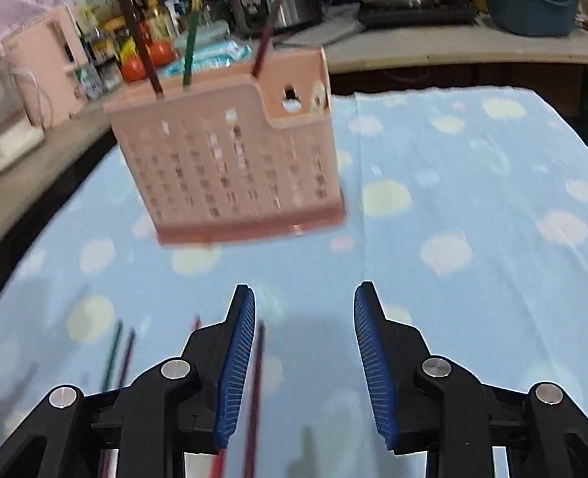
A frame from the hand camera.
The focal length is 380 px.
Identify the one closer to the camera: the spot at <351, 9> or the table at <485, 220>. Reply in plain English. The table at <485, 220>, by the look of it.
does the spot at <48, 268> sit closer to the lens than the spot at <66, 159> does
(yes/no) Yes
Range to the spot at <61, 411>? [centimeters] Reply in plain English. The camera is 6.2 cm from the spot at <61, 411>.
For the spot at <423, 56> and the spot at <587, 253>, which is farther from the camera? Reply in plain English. The spot at <423, 56>, it's more distant.
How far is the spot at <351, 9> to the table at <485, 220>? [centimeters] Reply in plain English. approx 99.8 cm
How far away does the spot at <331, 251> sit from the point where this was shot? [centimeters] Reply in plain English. I'd say 31.6 cm.
